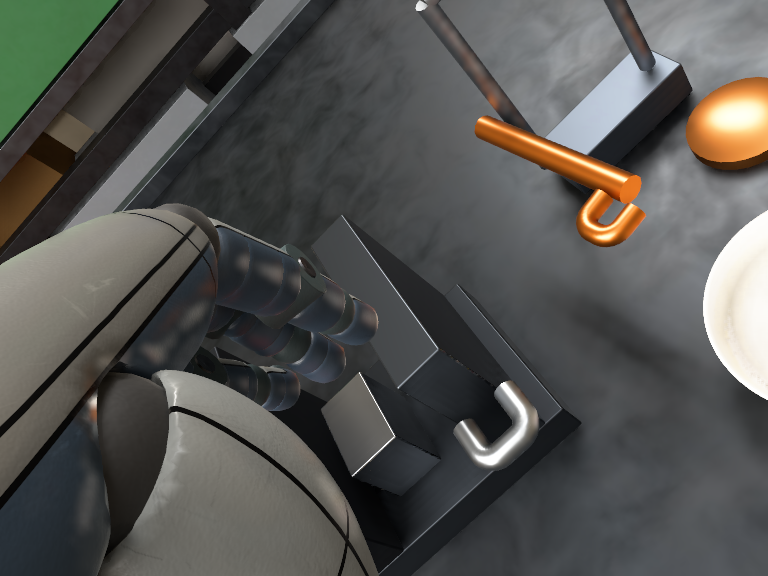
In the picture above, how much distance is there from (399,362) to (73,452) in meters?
0.391

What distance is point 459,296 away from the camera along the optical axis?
665 millimetres

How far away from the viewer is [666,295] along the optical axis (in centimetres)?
57.9

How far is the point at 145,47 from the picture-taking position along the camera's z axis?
2.489 metres

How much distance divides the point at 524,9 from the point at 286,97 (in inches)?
17.53

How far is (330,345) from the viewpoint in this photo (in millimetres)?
208

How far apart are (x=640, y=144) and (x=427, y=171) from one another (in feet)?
0.866

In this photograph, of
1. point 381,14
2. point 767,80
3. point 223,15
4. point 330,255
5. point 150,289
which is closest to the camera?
point 150,289

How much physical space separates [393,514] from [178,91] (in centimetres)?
205.8

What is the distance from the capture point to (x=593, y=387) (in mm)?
581

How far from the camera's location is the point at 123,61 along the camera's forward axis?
248.6 cm

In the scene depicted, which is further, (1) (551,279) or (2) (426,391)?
(1) (551,279)

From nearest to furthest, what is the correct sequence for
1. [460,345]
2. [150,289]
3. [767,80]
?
[150,289] → [460,345] → [767,80]

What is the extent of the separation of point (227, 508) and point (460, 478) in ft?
1.705

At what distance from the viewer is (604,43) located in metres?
0.755

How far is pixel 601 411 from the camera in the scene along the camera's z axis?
568mm

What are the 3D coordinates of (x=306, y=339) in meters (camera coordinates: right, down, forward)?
(-0.023, 0.015, 0.199)

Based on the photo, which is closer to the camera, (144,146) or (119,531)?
(119,531)

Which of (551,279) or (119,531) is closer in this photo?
(119,531)

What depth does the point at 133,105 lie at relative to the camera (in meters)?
2.257

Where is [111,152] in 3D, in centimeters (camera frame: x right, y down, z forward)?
(-92.8, -46.2, 231.7)

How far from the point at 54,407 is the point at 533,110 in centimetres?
76.5

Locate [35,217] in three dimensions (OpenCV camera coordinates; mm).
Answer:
(-1199, -243, 2340)
